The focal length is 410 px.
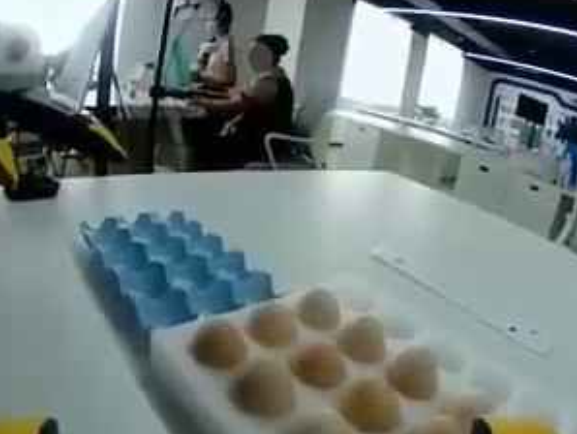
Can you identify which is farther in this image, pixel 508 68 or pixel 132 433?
pixel 508 68

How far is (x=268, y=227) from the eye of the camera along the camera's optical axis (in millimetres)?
626

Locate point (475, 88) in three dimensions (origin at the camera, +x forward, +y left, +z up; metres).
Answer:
(6.212, -3.207, 2.216)

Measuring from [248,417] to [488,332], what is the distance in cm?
33.3

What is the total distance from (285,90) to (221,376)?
2334mm

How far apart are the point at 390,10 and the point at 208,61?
4.069 metres

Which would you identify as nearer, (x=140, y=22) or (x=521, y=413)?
(x=521, y=413)

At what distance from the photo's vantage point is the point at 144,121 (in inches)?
84.44

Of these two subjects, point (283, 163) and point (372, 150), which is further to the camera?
point (372, 150)

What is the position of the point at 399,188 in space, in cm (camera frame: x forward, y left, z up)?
(107.5, -30.2, 7.7)

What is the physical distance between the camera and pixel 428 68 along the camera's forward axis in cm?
593.3

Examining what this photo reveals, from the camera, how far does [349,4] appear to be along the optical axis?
179.76 inches

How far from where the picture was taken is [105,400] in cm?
24.7

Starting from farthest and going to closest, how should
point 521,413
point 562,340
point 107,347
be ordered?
1. point 562,340
2. point 107,347
3. point 521,413

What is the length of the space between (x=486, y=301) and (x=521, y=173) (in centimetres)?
232.1

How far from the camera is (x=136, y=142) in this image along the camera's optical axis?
7.563 ft

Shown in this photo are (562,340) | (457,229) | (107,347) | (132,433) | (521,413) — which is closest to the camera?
(132,433)

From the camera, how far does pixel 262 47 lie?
2462mm

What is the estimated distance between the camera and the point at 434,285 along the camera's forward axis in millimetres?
530

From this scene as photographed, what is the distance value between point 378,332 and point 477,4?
5836 millimetres

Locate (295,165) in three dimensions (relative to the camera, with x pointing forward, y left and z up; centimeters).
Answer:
(245.3, -4.2, 31.0)

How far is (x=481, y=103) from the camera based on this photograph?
249.52 inches

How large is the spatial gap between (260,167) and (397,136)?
5.339 ft
